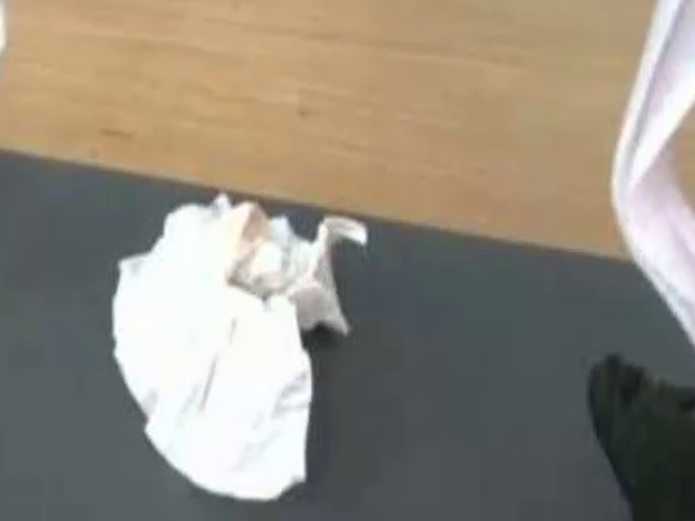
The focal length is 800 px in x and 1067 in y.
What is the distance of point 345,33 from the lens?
41.0 centimetres

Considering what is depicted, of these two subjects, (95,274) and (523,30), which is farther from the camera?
(523,30)

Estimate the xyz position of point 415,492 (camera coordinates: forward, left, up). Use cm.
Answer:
(24.2, -2.0, -5.2)

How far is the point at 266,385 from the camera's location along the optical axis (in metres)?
0.218

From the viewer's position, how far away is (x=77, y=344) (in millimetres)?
246

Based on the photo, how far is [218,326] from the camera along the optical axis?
0.223 m

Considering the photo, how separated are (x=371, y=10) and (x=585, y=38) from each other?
0.371 feet

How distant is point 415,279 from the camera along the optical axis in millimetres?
302

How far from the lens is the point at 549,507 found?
25.1 centimetres

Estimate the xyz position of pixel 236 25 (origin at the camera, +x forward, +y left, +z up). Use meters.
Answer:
(0.396, 0.055, 0.085)

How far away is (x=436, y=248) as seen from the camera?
0.316m

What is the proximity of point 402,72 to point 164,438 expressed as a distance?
0.710ft

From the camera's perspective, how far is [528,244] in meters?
0.335

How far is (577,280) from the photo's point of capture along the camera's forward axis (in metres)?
0.322

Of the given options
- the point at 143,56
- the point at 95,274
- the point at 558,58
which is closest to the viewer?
the point at 95,274

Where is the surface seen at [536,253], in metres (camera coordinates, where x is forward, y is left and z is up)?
(0.327, -0.071, 0.001)

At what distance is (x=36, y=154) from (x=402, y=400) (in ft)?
0.516

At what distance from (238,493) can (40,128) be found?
0.545ft

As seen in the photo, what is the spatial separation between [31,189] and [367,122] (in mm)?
150

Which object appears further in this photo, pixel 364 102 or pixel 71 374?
pixel 364 102

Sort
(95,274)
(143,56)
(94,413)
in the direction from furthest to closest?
(143,56)
(95,274)
(94,413)

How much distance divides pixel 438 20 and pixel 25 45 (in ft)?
0.684

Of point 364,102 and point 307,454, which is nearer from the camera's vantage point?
point 307,454
